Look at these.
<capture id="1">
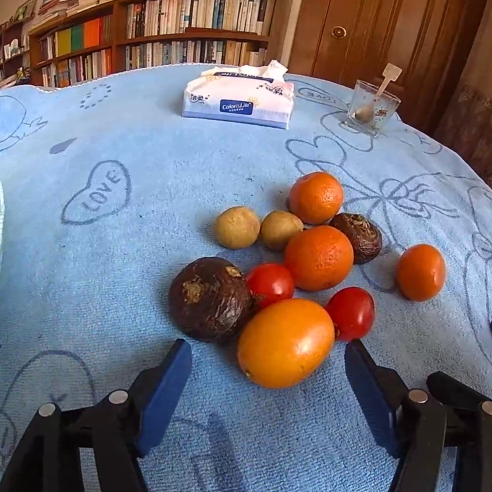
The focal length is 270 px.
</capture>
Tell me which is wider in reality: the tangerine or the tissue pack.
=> tissue pack
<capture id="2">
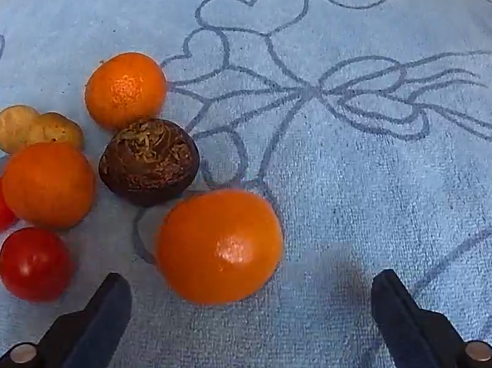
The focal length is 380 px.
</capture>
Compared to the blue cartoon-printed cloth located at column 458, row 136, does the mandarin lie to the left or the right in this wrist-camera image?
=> left
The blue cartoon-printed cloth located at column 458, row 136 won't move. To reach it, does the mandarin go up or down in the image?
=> up
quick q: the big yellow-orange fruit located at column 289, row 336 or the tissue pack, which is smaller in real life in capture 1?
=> big yellow-orange fruit
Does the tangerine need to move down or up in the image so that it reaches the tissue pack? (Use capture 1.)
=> up
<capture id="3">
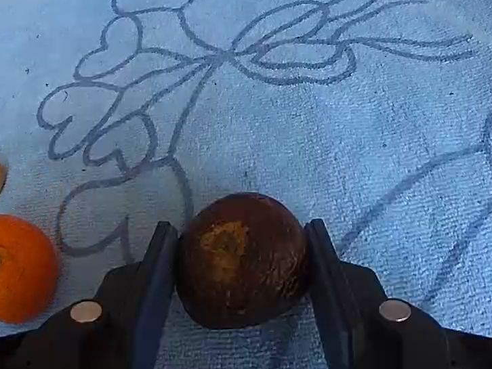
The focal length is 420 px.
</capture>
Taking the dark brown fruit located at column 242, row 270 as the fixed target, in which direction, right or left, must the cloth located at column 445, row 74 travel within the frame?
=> left
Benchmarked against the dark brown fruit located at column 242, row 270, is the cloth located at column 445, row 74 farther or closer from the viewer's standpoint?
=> farther
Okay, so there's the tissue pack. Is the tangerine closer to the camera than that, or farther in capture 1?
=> closer
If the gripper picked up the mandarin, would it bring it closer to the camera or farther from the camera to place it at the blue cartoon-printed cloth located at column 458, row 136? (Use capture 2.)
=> farther
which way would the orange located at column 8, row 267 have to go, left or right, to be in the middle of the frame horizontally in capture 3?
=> right
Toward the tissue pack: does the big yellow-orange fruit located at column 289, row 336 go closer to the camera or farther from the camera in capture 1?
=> farther
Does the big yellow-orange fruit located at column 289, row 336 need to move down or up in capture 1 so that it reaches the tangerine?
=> up
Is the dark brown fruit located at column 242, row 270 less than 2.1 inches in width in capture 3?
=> yes
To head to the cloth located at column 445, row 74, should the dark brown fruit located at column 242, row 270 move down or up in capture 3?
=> up
